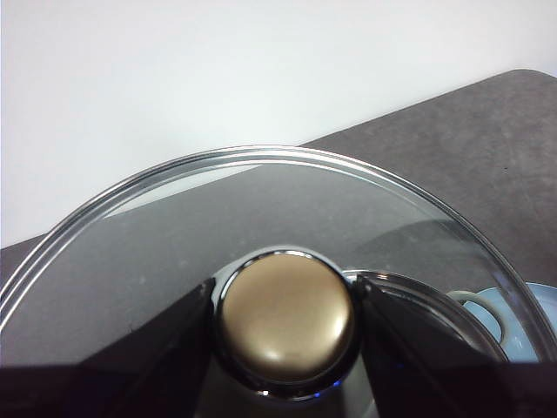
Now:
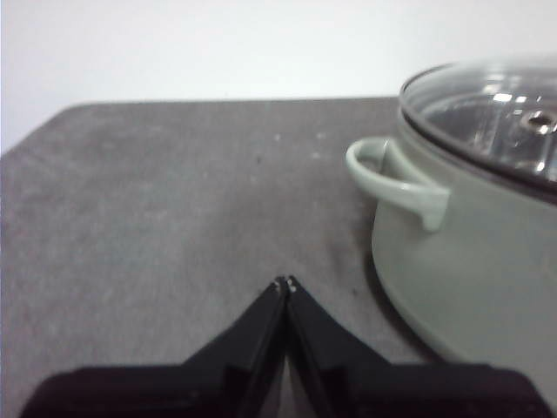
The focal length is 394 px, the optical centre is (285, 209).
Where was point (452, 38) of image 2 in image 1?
[275, 118]
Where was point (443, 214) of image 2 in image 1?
out of view
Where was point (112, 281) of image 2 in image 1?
out of view
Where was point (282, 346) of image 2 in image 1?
on the gripper
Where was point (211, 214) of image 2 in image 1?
out of view
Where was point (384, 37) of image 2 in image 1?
[214, 135]
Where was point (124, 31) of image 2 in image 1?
out of view
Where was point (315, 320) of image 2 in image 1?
on the gripper
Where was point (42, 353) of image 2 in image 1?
out of view
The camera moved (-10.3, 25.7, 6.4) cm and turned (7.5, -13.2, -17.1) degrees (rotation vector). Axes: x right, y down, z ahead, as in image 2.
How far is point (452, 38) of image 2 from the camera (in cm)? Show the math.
Match in image 1: (275, 118)
Lens distortion: small
Corrected for the turn = (275, 118) rotated by (-7.5, 13.2, 17.1) degrees = (385, 183)
Parallax in y = 183 - 38 = 145 px
Pixels from centre = 183 - 209 = -26 px
Depth = (focal length * move down - pixels from centre * move ahead) / parallax = (394 * 25.7 - (-26) * 6.4) / 145 = (10125.8 - (-166.4)) / 145 = 10292.2 / 145 = 71.0 cm
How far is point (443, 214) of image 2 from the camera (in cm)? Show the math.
Match in image 1: out of view, so can't triangulate
Estimated depth: about 20.2 cm
